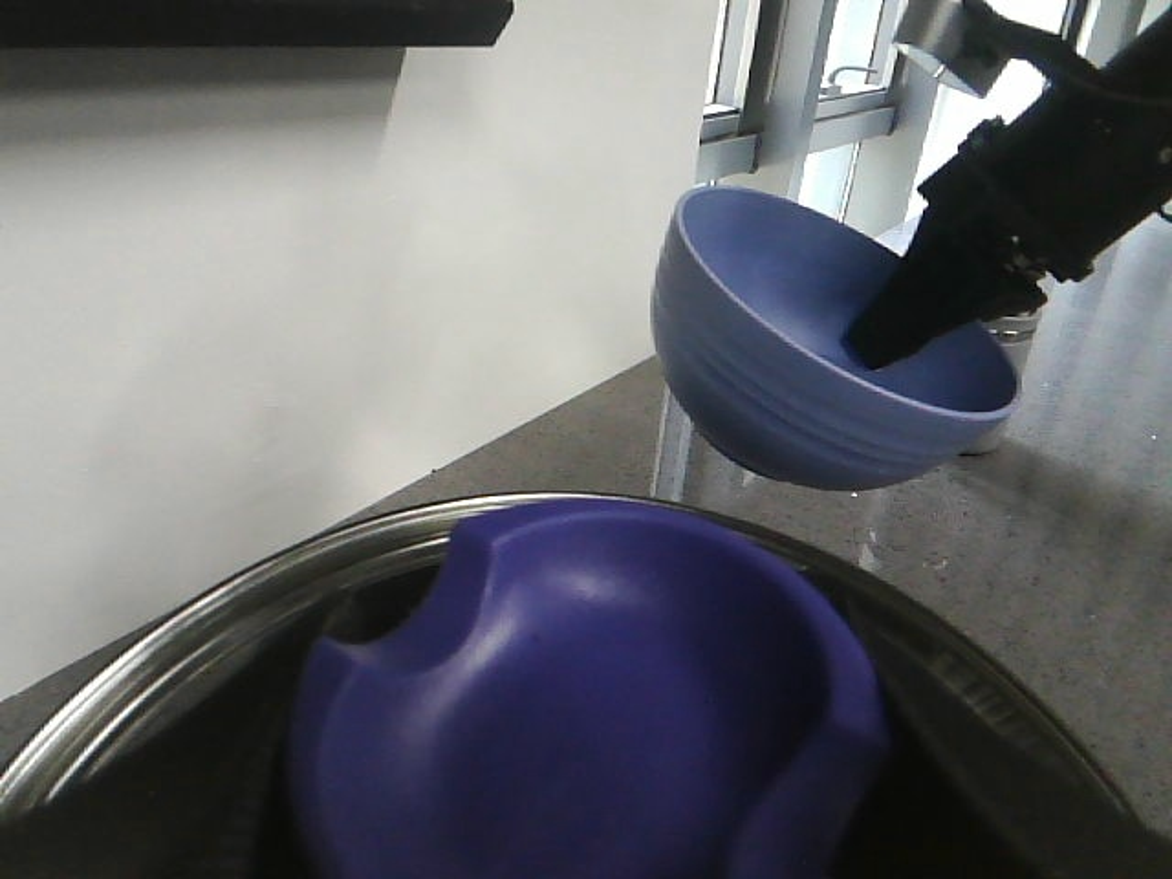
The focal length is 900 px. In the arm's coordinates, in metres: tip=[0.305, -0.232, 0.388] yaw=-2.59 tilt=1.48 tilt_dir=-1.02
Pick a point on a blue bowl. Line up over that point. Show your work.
Blue bowl: pixel (762, 282)
Going straight down, the gripper lands at: (583, 659)
Offset right in the image ≈ 0.085 m
Offset up in the image ≈ 0.291 m
Image right, in the arm's axes = (cos(yaw), sin(yaw)) = (cos(-2.59), sin(-2.59)) = (-0.852, -0.524)
Image up, in the arm's axes = (-sin(yaw), cos(yaw)) = (0.524, -0.852)
Move = offset right × image right + offset up × image up = 0.085 × (-0.852, -0.524) + 0.291 × (0.524, -0.852) = (0.080, -0.292) m
Target = tip + move = (0.305, -0.232) + (0.080, -0.292) = (0.385, -0.524) m
Distance to move = √(0.080² + (-0.292)²) = 0.303 m
Lined up before moving (within 0.02 m)? 0.303 ≥ 0.02, so no
